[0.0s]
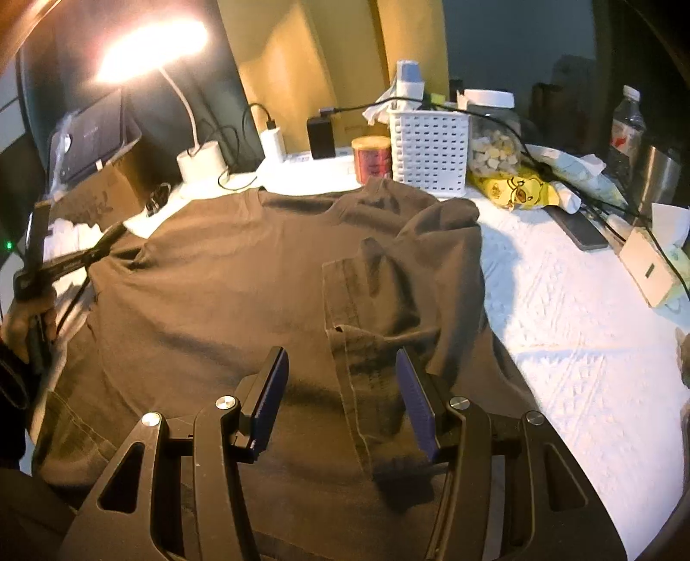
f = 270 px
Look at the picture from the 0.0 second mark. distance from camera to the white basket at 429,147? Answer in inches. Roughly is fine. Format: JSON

{"answer_in": 11}

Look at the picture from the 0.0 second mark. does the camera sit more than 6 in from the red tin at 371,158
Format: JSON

{"answer": true}

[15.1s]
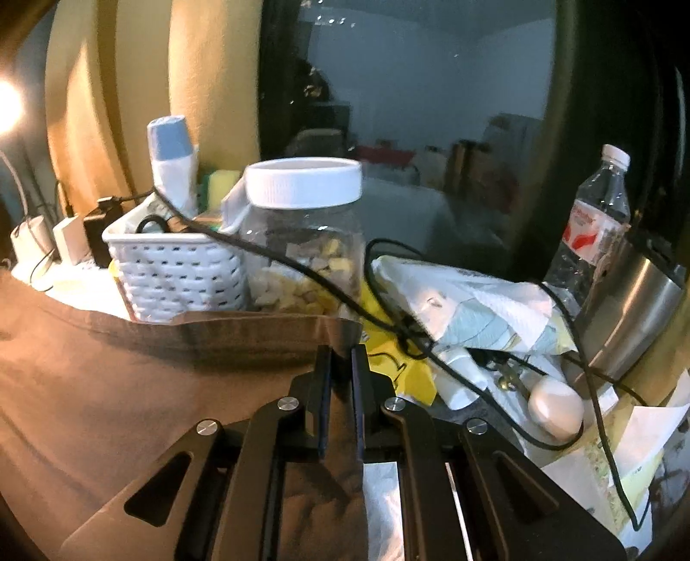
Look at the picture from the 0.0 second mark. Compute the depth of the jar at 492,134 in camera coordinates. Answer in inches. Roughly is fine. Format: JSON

{"answer_in": 10}

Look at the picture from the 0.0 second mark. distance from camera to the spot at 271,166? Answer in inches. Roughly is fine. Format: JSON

{"answer_in": 16}

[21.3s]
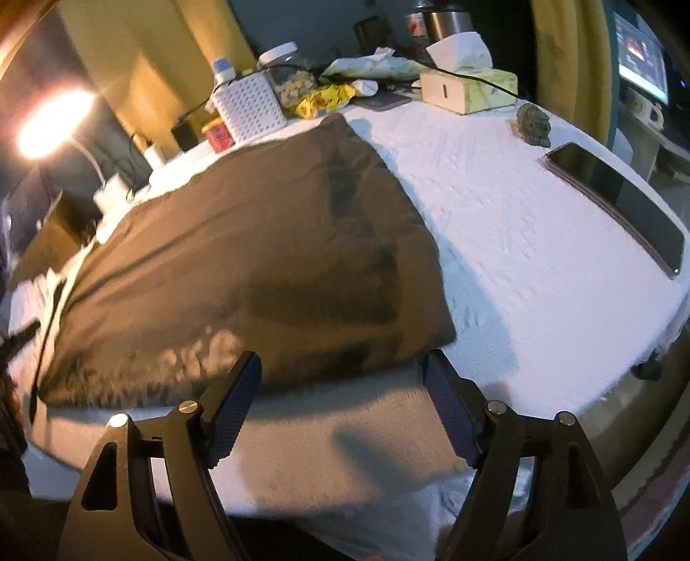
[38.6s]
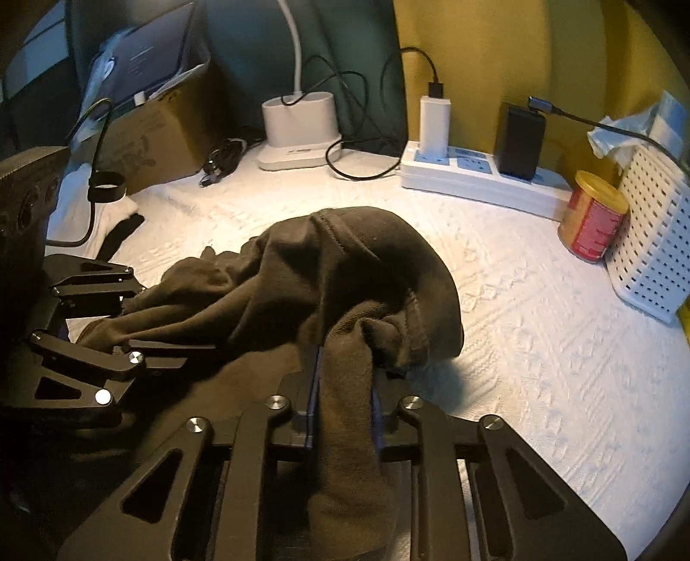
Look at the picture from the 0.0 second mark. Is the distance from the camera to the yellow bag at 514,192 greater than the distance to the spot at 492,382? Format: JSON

{"answer": true}

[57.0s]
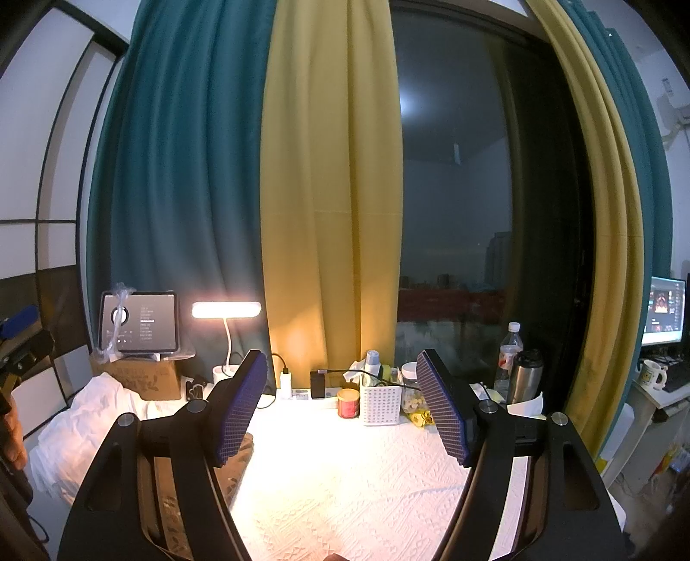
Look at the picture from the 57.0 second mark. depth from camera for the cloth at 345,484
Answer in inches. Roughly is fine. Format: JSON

{"answer_in": 15}

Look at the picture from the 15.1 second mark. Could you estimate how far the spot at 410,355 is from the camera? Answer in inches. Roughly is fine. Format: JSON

{"answer_in": 6}

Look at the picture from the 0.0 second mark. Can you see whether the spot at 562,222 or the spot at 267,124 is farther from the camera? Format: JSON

{"answer": "spot at 267,124"}

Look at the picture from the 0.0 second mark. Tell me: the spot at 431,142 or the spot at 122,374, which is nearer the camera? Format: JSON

{"answer": "spot at 122,374"}

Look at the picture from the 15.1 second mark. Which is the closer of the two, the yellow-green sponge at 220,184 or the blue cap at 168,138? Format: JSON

{"answer": "blue cap"}

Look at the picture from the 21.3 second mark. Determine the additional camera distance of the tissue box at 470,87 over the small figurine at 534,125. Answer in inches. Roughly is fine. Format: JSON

{"answer_in": 2}

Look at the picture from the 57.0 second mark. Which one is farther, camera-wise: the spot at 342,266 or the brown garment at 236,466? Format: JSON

{"answer": "spot at 342,266"}

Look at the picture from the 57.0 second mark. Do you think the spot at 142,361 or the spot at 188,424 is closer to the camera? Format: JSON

{"answer": "spot at 188,424"}

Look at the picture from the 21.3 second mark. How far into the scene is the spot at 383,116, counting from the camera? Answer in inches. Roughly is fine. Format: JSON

{"answer_in": 12}

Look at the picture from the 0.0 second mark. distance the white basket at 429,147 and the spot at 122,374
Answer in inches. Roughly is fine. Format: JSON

{"answer_in": 16}

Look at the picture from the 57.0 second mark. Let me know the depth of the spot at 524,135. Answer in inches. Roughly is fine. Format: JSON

{"answer_in": 27}

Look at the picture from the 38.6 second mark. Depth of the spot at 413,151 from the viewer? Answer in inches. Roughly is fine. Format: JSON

{"answer_in": 9}

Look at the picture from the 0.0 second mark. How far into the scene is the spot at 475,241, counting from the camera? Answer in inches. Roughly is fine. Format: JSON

{"answer_in": 8}

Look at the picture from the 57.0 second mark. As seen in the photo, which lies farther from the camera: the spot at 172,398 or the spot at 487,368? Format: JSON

{"answer": "spot at 487,368"}

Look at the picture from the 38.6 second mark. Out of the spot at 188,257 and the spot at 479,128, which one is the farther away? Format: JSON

{"answer": "spot at 479,128"}

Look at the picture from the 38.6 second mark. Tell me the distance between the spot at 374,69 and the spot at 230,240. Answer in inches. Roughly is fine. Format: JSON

{"answer_in": 9}

